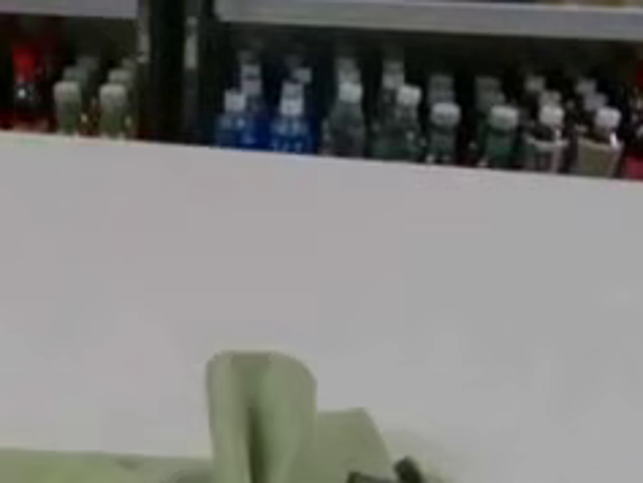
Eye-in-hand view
1. Pixel (128, 332) or pixel (164, 82): which one is nearer the camera?
Pixel (128, 332).
2. Pixel (82, 120) or pixel (150, 283): which one is nearer the camera?
Pixel (150, 283).
3. Pixel (486, 215) or pixel (142, 96): which one is nearer the camera?
Pixel (486, 215).
4. What's the distance to pixel (354, 313) from the camera position (cm)? Say it as you would aloud.
Forty-four centimetres.
5. Using depth, how far is pixel (150, 283) from pixel (82, 120) (cm)? Say it as you would aloud.
Ninety-six centimetres.
